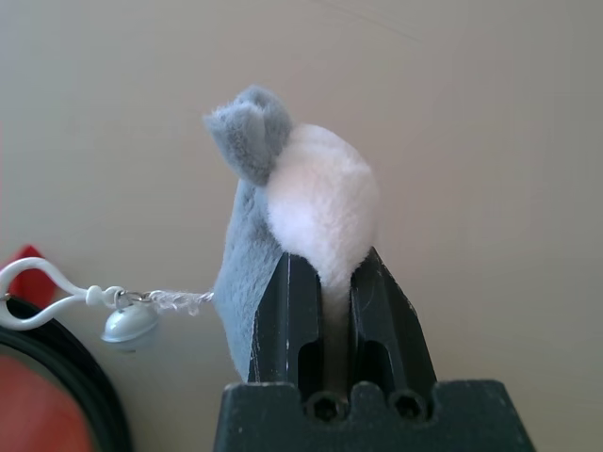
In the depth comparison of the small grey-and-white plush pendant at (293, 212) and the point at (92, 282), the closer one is the small grey-and-white plush pendant at (293, 212).
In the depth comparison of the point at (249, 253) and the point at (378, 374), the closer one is the point at (378, 374).
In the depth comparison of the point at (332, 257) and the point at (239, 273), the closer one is the point at (332, 257).
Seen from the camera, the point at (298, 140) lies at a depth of 11.5 cm.
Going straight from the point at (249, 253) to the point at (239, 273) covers 0.7 cm.
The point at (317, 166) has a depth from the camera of 10.7 cm.
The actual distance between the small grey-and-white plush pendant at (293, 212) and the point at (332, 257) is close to 1.7 cm.
